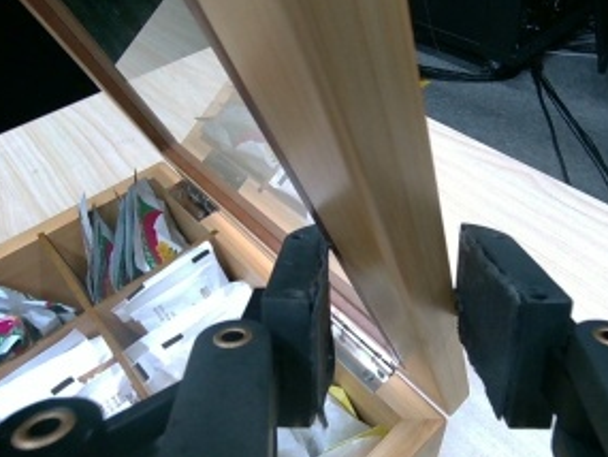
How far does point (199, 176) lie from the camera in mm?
277

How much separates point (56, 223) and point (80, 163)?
0.620ft

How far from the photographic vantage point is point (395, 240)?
0.08 m

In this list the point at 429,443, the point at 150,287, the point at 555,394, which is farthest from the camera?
the point at 150,287

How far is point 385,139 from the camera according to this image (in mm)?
63

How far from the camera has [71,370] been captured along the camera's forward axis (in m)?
0.22

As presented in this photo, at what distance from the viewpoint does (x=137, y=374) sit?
20.6 centimetres

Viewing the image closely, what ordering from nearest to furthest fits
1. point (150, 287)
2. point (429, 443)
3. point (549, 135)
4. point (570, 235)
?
point (429, 443), point (150, 287), point (570, 235), point (549, 135)

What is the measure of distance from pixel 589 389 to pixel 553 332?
0.037 ft

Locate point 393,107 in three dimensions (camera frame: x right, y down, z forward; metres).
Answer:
(0.012, -0.016, 0.061)

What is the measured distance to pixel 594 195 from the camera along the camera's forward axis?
1.18 m

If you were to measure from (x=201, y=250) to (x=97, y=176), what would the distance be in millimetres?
229

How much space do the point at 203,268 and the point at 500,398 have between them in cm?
19.4

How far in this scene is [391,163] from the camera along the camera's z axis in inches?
2.60

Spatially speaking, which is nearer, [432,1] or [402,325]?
[402,325]

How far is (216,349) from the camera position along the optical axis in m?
0.07

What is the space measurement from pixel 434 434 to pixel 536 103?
5.223ft

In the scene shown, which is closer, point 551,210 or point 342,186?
point 342,186

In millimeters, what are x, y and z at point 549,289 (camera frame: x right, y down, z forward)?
(38, 9, 68)

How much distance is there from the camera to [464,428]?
238 millimetres

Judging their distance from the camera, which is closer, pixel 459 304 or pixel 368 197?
pixel 368 197

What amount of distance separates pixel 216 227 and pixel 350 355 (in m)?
0.10

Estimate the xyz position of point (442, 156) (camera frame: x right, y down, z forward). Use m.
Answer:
(0.121, -0.062, 0.392)
